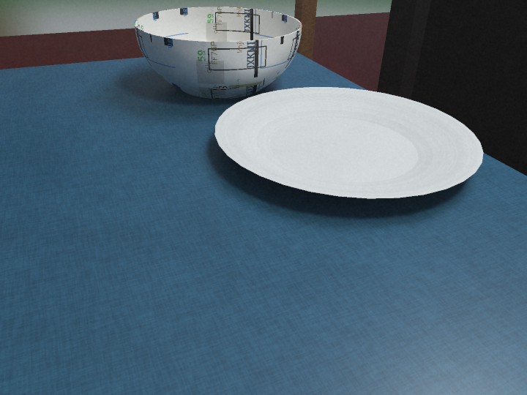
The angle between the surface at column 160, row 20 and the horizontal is 85 degrees.
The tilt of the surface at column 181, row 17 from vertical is 5 degrees.
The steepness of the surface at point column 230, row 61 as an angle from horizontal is 79 degrees.
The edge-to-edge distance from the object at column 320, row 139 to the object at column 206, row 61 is 21 mm.
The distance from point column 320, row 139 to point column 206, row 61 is 155 mm.
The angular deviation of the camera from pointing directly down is 58 degrees.
